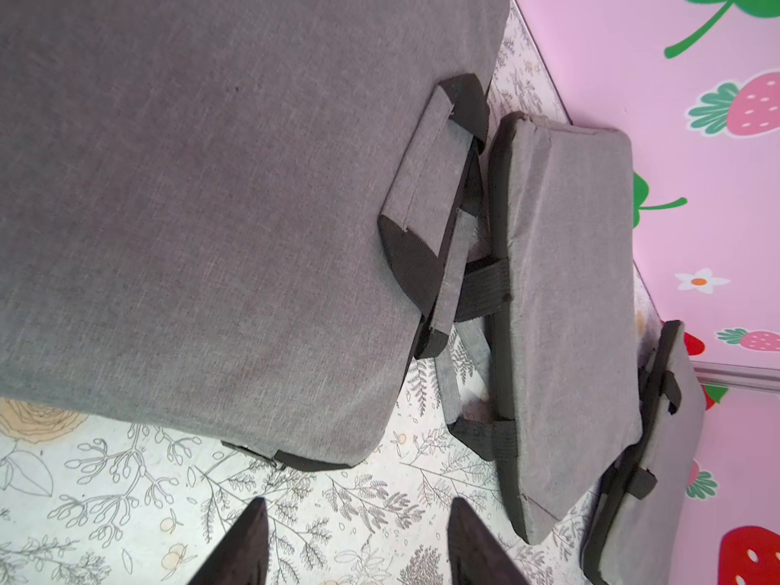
Is the grey fabric at x=145, y=162 rightward of where the gripper currently is?
Answer: no
how much further forward from the fingertips to the grey fabric at x=145, y=162
Answer: 0.099 m
Is the closest approach of the TCP's axis to the dark strap at x=484, y=296 within 0.05 m?
Answer: no
Along the gripper's forward direction, how far do the fingertips have left to the dark strap at x=484, y=296?
Answer: 0.202 m
wrist camera vertical offset from the gripper axis to the grey fabric at x=145, y=162
Answer: up: 0.077 m
